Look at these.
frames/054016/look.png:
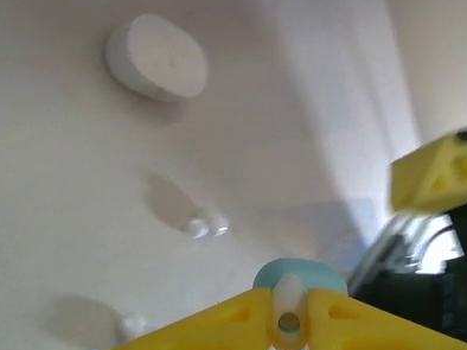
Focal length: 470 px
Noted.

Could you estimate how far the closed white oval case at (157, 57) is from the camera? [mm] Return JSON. {"result_mm": 249}
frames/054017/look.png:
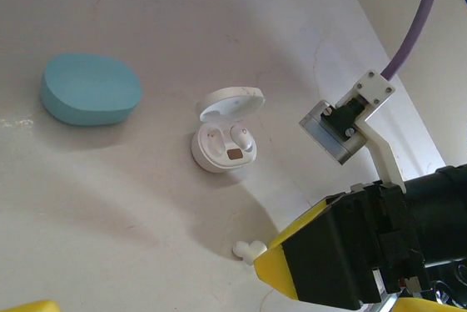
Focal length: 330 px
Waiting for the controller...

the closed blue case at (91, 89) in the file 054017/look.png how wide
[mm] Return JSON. {"result_mm": 60}
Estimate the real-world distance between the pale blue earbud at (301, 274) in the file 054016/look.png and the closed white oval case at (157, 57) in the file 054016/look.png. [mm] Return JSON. {"result_mm": 182}
